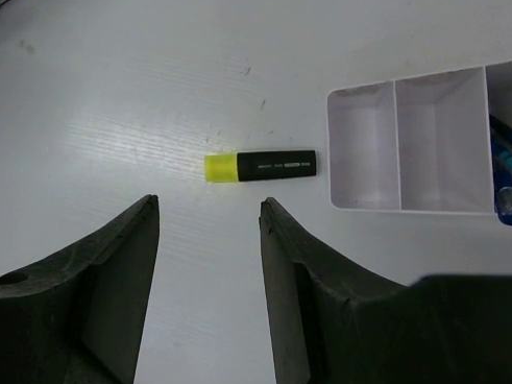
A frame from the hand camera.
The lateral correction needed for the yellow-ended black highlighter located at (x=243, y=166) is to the right.
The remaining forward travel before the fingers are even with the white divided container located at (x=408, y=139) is 6.5 inches.
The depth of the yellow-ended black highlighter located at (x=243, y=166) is 15.2 inches.
